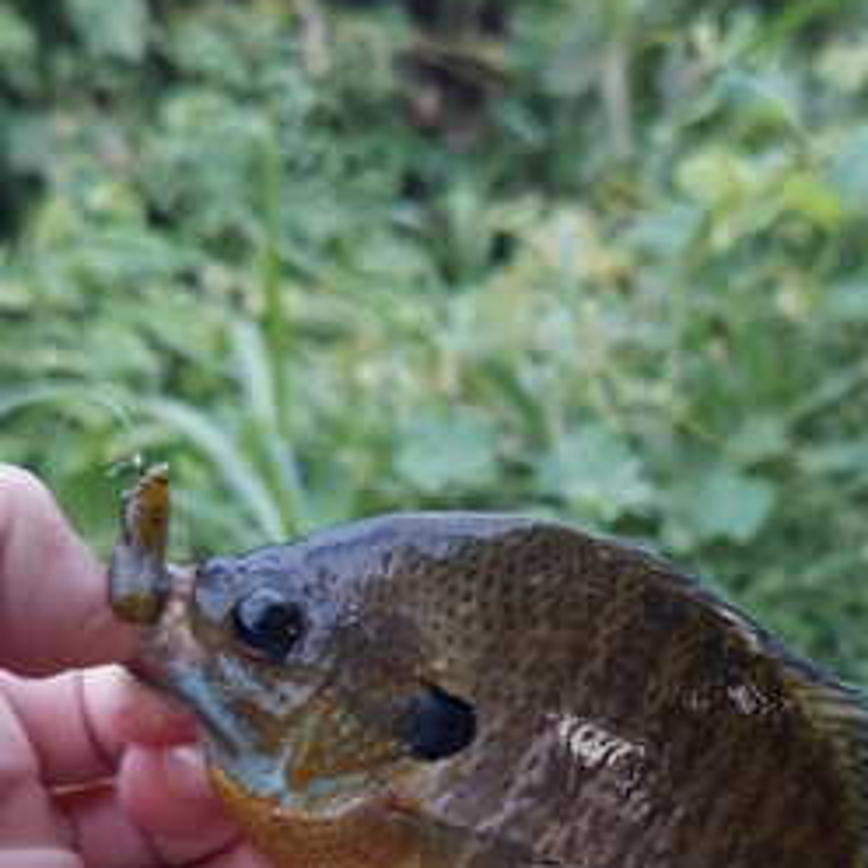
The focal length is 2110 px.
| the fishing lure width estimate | 0.4 inches |
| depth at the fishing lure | 15.1 inches |
